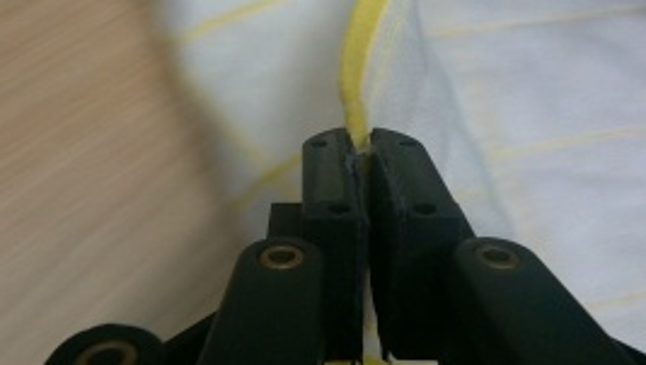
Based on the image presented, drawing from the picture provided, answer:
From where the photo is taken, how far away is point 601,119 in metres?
0.165

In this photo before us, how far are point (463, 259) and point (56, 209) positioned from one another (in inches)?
4.57

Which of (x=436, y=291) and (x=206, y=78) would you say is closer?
(x=436, y=291)

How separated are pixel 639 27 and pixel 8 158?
0.206m

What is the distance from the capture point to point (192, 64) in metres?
0.163

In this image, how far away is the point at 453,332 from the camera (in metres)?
0.076

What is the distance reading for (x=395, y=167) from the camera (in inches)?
3.66

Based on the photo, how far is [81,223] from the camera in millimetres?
142

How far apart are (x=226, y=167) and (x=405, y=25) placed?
0.070 metres

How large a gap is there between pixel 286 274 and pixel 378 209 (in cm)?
2.7

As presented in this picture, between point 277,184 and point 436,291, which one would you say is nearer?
point 436,291

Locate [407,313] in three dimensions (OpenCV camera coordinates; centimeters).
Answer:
(1.3, 2.0, 8.1)

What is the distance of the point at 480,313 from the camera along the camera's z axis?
6.5 cm

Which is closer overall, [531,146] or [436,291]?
[436,291]

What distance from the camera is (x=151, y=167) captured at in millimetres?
149

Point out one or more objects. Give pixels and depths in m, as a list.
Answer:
- white cloth [572, 83]: 0.169 m

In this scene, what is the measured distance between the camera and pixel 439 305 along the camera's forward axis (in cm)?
8.1

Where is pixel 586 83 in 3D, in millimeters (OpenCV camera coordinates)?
(85, -32, 169)
